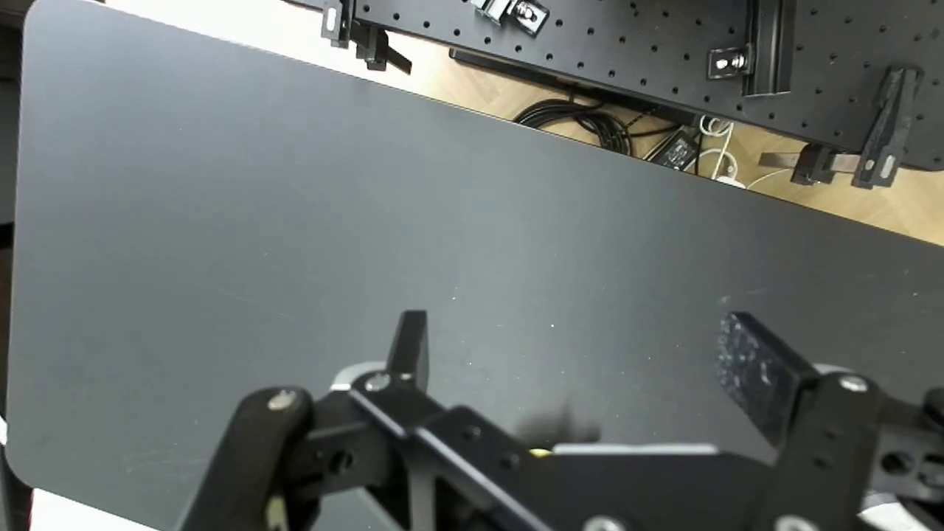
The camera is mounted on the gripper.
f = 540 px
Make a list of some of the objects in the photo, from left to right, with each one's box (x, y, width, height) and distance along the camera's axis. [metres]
black clamp: [321, 0, 91, 74], 0.534 m
black perforated metal board: [355, 0, 589, 170], 0.532 m
black clamp: [791, 144, 45, 42], 0.565 m
black clamp: [851, 66, 72, 123], 0.503 m

